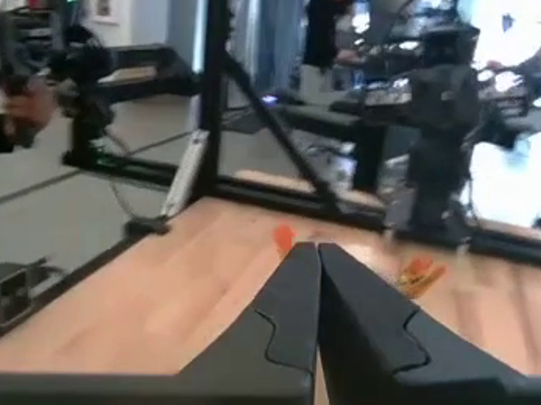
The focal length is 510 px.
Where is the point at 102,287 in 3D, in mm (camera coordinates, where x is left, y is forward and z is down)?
(179, 537, 90)

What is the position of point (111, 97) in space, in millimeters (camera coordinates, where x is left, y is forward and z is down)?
(264, 843, -175)

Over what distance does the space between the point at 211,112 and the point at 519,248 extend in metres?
0.508

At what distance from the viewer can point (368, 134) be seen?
1.280 metres

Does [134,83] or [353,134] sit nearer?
[134,83]

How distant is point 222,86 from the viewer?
2.528 ft

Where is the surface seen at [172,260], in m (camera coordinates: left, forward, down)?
(0.119, 0.612, 0.071)

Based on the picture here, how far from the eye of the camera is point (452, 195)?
73.3 centimetres

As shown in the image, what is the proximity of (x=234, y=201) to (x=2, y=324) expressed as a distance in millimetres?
442

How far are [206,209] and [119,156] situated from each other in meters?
0.217

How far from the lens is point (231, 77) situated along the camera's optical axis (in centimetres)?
76.4

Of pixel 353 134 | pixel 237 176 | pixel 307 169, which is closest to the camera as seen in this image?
pixel 307 169

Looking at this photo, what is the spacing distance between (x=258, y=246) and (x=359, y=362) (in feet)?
2.000

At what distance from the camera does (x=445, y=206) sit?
74.0cm

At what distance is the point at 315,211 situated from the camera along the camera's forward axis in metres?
0.793

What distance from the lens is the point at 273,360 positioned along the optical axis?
0.060 meters

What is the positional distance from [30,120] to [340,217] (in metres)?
0.468

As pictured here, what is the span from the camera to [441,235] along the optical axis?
0.739 metres

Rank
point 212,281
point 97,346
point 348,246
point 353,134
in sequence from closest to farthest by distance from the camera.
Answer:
1. point 97,346
2. point 212,281
3. point 348,246
4. point 353,134

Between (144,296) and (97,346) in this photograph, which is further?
(144,296)

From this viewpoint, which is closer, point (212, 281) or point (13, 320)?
point (13, 320)

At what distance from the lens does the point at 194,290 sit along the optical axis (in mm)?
555

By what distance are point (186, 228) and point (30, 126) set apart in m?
0.258
